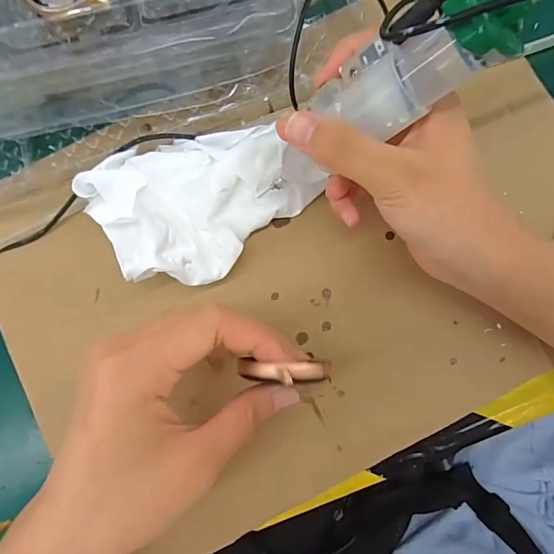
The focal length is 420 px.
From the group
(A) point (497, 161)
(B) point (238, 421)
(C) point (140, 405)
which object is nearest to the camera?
(C) point (140, 405)

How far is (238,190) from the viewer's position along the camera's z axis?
25.3 cm

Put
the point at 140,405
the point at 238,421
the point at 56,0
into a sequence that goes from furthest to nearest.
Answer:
the point at 56,0 → the point at 238,421 → the point at 140,405

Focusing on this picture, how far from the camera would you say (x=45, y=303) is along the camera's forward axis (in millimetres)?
271

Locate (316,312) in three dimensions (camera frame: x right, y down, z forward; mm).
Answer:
(24, 21, 254)

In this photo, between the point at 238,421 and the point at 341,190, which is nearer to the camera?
the point at 238,421

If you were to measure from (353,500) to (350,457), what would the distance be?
13.7cm

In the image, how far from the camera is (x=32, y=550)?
16.1 cm

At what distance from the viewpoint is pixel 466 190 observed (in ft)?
0.601

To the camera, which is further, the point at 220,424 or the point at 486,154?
the point at 486,154

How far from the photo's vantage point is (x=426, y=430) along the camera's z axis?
23.7cm

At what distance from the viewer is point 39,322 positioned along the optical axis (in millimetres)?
269

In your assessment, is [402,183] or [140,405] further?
[402,183]

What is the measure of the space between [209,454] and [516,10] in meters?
0.199

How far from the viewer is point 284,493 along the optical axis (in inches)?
9.59

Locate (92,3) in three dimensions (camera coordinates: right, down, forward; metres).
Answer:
(-0.091, -0.135, 0.215)

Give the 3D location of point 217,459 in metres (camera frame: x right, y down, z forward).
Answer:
(-0.024, 0.073, 0.170)

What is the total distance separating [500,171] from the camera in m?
0.258

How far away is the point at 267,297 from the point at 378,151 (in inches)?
4.48

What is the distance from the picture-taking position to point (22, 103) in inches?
9.96

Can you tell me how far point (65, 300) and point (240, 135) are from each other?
149mm

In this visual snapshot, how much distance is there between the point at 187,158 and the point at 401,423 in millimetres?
199

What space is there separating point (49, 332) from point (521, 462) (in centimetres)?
42.6
